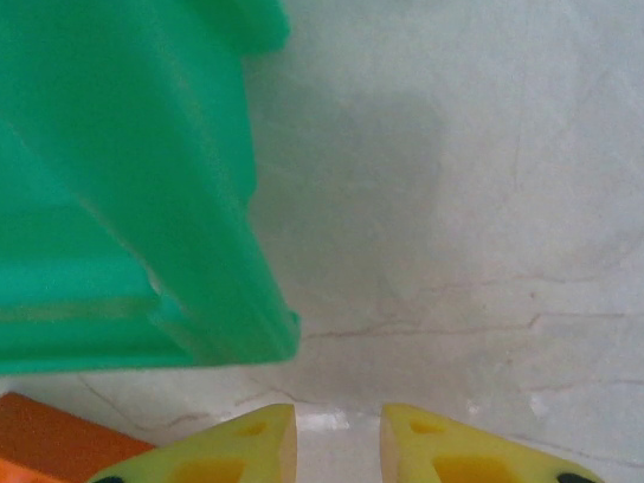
Query: What distance separates the point at <356, 75> from the camera? (Unit: millimetres) Roughly is fine.
Result: 93 mm
Query: Need depth of the point at <336, 391> from the camera. (Unit: millimetres) Roughly is fine.
Result: 106 mm
Query: Tell me the distance from the viewpoint to the point at <229, 85>. (Unit: millimetres) Roughly is fine.
Result: 89 mm
Query: Say the depth of the point at <604, 420>. (Unit: millimetres) Roughly is fine.
Result: 101 mm
Query: What's the z-distance of the point at <308, 410> from the camera? (Unit: millimetres) Roughly is fine.
Result: 107 mm
